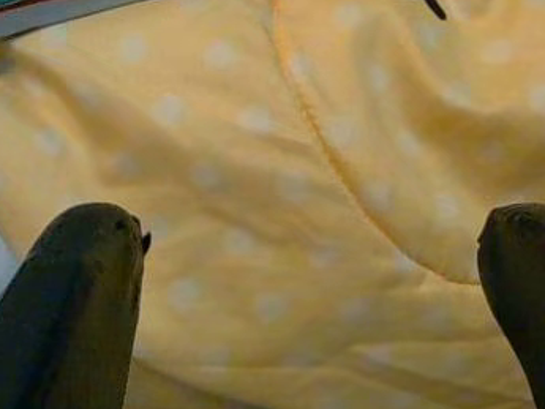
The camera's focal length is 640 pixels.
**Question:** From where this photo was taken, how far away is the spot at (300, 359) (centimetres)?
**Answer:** 24 cm.

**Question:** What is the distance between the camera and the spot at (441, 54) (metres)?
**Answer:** 0.24 m.

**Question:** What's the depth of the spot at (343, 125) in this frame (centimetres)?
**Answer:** 23 cm.

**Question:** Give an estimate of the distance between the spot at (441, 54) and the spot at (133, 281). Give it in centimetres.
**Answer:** 17 cm.

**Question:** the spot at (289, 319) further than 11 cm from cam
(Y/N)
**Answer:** Y.

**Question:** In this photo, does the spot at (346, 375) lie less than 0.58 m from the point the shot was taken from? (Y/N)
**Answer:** Y.

